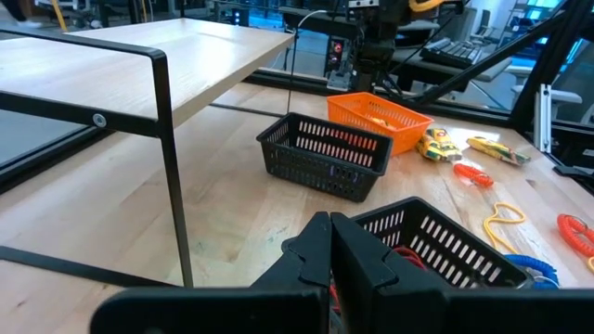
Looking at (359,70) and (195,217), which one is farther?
(359,70)

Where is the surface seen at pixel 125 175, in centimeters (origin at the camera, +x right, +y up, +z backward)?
(-21.1, -0.7, -36.3)

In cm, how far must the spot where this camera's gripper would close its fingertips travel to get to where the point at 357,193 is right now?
25.7

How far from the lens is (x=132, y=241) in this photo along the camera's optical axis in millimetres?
280

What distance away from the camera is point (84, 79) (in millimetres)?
198

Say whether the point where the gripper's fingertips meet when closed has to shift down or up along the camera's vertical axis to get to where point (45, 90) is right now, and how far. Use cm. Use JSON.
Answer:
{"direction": "up", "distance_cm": 6.6}

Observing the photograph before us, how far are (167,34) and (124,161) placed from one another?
0.171 m

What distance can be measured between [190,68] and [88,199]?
0.191m

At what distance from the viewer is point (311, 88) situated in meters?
0.731

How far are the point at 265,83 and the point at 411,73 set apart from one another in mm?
489

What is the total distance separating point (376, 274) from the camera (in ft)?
0.210

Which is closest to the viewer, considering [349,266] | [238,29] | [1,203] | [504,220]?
[349,266]

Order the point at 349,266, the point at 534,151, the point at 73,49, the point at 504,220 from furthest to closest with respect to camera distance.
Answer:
1. the point at 534,151
2. the point at 504,220
3. the point at 73,49
4. the point at 349,266

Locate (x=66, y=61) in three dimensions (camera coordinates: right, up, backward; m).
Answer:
(-0.177, 0.082, -0.225)

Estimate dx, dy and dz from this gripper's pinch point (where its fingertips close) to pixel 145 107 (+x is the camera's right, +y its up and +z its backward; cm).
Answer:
(-9.9, 5.5, -6.3)

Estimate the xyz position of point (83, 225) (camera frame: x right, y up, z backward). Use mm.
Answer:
(-210, -54, -289)

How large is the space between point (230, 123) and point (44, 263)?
33.3 centimetres

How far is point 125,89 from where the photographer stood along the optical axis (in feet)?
0.631

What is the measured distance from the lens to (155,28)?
398 mm

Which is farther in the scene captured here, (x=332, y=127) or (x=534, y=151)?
(x=534, y=151)

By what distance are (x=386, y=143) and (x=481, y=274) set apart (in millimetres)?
209

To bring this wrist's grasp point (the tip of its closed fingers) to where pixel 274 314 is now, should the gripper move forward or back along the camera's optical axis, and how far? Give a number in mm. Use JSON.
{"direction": "back", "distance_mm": 73}

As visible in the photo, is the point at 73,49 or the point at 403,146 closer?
the point at 73,49

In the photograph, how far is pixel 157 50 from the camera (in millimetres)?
147

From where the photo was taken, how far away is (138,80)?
20.9cm

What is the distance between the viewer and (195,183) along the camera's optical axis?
14.46 inches

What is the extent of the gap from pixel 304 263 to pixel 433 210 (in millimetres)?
249
